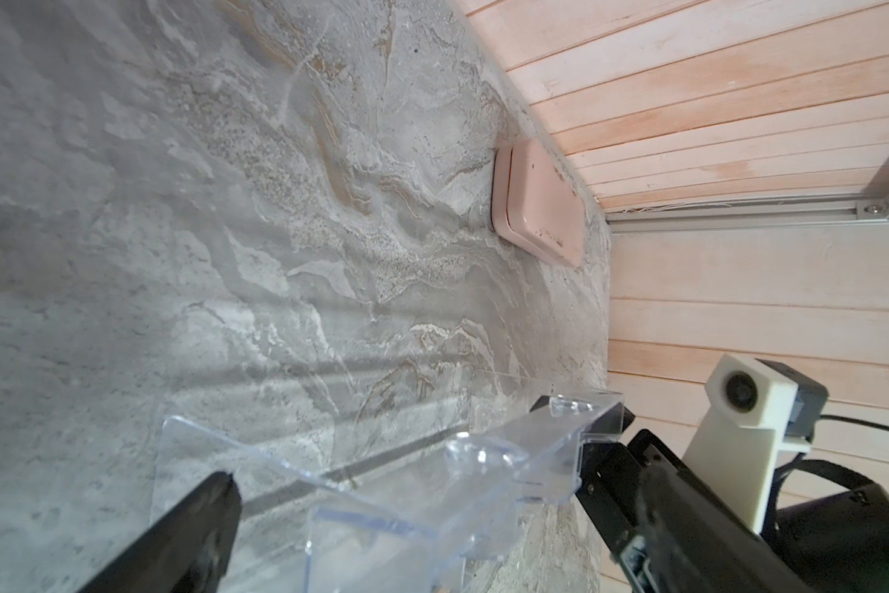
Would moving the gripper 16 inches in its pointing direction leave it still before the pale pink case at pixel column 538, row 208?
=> No
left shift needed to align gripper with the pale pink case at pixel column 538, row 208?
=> No
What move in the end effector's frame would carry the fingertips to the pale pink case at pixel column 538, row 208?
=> Right 3.0 inches / down 0.8 inches / forward 8.8 inches
